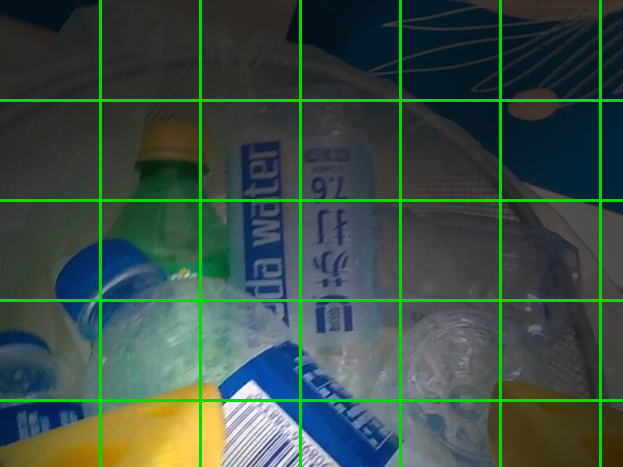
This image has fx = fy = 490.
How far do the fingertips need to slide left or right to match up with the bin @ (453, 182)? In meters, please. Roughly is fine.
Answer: right 0.05 m
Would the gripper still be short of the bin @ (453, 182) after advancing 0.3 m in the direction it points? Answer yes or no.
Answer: no
